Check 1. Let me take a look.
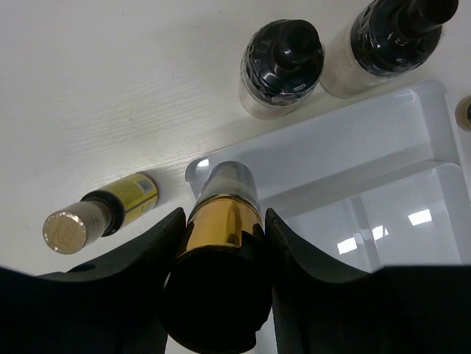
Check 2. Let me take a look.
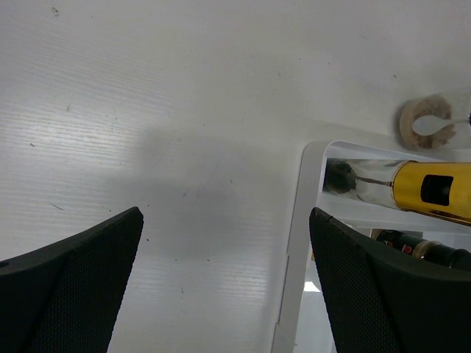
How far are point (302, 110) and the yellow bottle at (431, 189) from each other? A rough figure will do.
0.16 m
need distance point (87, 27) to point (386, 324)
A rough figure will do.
0.30 m
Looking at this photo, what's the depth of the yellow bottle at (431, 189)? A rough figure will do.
0.19 m
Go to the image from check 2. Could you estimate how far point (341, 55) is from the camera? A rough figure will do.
0.33 m
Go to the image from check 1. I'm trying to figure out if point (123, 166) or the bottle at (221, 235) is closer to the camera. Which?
The bottle at (221, 235)
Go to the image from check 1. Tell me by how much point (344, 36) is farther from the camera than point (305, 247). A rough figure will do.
0.14 m
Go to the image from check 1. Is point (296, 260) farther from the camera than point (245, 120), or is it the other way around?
Point (245, 120)
